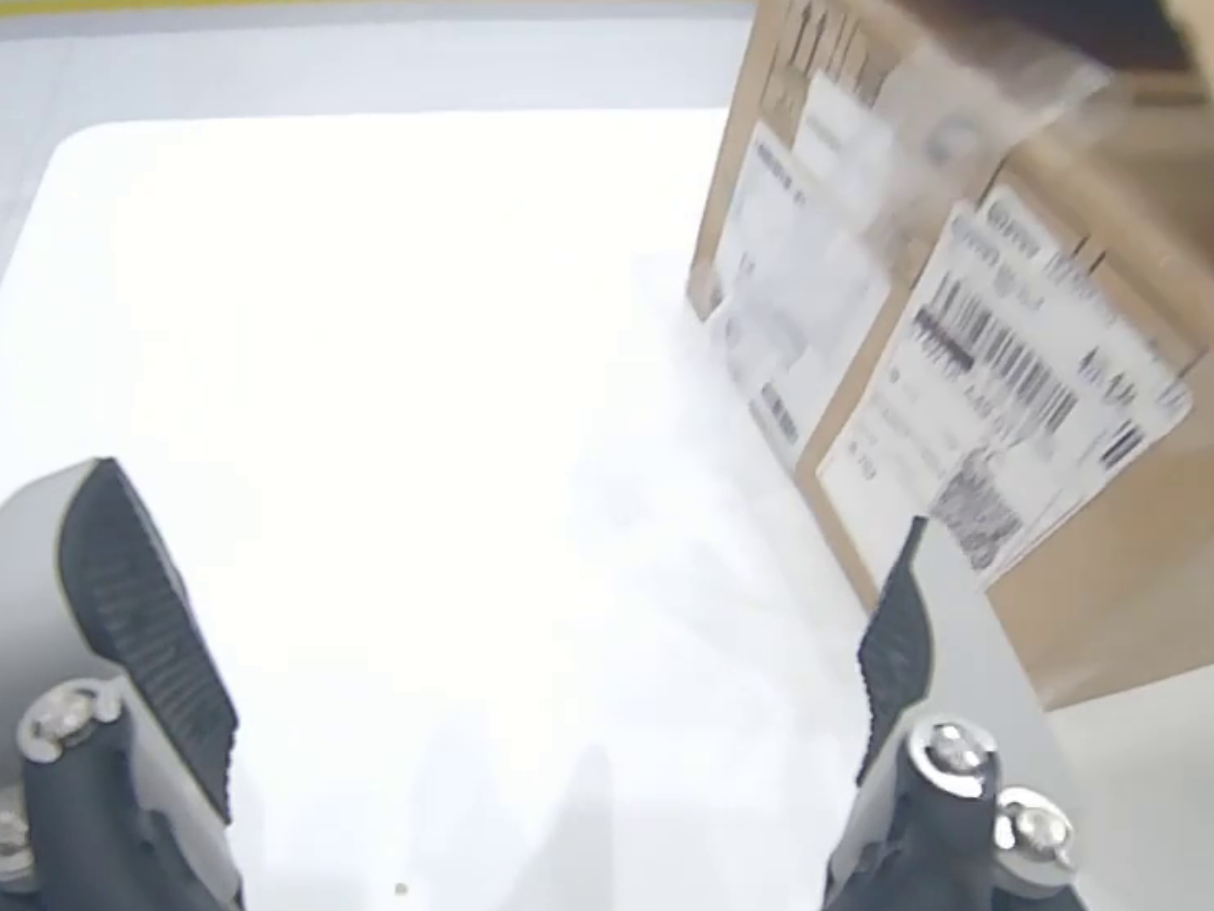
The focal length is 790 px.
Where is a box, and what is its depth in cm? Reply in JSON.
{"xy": [1139, 249], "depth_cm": 15.5}
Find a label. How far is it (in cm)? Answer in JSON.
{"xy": [1015, 394], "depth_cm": 19.4}
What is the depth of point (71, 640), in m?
0.08
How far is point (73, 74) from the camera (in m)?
1.77
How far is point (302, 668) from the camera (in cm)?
26.0
